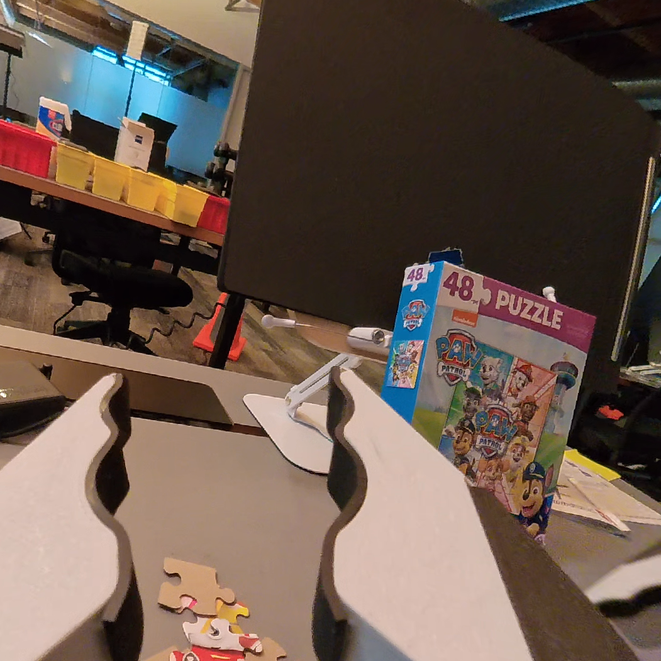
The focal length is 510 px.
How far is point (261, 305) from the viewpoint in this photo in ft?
15.866

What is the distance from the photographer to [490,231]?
0.521 meters

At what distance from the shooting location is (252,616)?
26.0cm

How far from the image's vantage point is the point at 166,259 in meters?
1.817

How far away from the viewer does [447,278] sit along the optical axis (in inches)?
15.86

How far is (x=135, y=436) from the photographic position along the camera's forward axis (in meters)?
0.399

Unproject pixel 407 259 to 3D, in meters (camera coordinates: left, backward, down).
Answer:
(-0.058, -0.468, -0.052)

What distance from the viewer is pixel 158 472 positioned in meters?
0.360

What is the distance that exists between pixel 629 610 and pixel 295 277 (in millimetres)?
305

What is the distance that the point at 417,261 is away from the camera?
1.553ft

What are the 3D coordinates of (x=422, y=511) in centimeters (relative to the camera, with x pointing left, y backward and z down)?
(-1.5, -8.8, 3.2)

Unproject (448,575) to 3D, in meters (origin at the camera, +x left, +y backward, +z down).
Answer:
(-0.017, -0.075, 0.037)

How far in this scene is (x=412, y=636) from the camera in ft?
0.210
